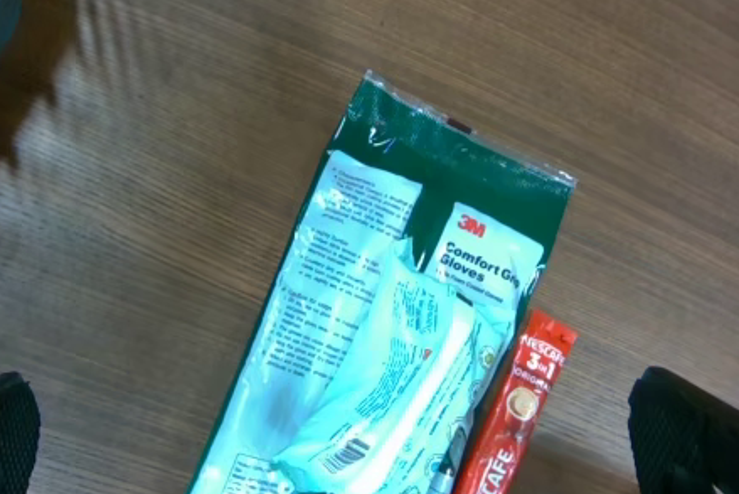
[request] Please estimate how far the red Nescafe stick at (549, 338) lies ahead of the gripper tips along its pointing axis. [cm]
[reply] 17.2 centimetres
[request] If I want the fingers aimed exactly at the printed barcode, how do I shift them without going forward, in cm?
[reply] 0.3 centimetres right, 13.0 centimetres down
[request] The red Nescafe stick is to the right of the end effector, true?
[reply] yes
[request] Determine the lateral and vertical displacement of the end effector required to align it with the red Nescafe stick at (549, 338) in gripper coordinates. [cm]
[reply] 11.4 centimetres right, 12.6 centimetres down
